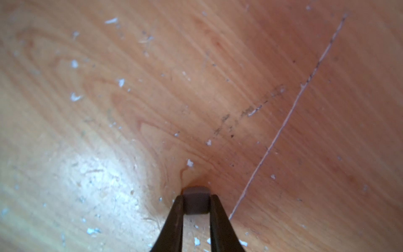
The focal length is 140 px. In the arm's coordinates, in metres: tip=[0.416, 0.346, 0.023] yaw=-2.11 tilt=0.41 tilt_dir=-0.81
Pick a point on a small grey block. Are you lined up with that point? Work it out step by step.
Small grey block: at (196, 201)
Where the gripper would land: (198, 203)
Error right in the image ≈ -0.002 m
Error up in the image ≈ 0.002 m
Image right, in the arm's axes = (cos(yaw), sin(yaw)) = (cos(-2.11), sin(-2.11)) = (-0.513, -0.858)
Image up, in the arm's axes = (-sin(yaw), cos(yaw)) = (0.858, -0.513)
Move = error right × image right + error up × image up = -0.002 × (-0.513, -0.858) + 0.002 × (0.858, -0.513) = (0.003, 0.001) m
New position = tip + move = (0.416, 0.346) + (0.003, 0.001) = (0.419, 0.347) m
Length of the move = √(0.003² + 0.001²) = 0.003 m
Lined up (within 0.02 m)? 0.003 < 0.02, so yes
